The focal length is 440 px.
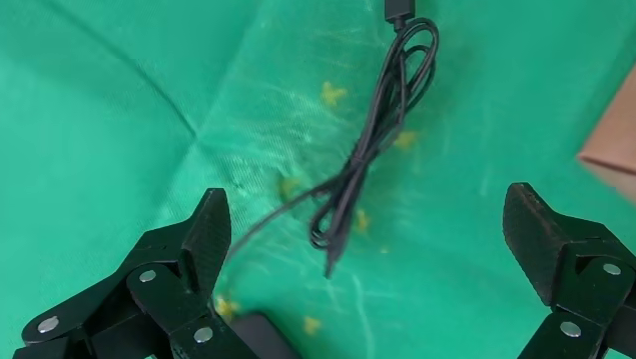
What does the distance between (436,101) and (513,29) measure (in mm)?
71

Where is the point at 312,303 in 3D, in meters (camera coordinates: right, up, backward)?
(-0.003, -0.084, -0.298)

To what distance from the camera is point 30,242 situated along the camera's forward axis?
244mm

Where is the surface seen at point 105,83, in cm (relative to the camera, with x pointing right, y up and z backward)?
(-11.1, 5.0, -23.2)

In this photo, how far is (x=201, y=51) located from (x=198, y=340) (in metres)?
0.190

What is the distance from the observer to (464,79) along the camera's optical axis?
11.01 inches

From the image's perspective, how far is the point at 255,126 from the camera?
25.6 cm

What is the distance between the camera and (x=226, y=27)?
0.238 metres

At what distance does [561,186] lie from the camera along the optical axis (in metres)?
0.321

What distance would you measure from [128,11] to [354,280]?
0.694 feet

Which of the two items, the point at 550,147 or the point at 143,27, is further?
the point at 550,147

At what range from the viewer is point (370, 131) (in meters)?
0.260

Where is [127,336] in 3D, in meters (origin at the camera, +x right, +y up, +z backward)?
(-0.042, -0.035, -0.098)

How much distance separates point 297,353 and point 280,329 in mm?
23

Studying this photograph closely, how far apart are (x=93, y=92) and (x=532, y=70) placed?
0.888ft

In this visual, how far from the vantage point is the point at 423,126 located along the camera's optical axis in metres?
0.281

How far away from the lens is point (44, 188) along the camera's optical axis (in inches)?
9.40

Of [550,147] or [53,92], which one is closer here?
[53,92]

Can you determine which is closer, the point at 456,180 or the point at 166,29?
the point at 166,29

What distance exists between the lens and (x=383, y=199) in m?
0.289

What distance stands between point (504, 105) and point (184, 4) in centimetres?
21.0
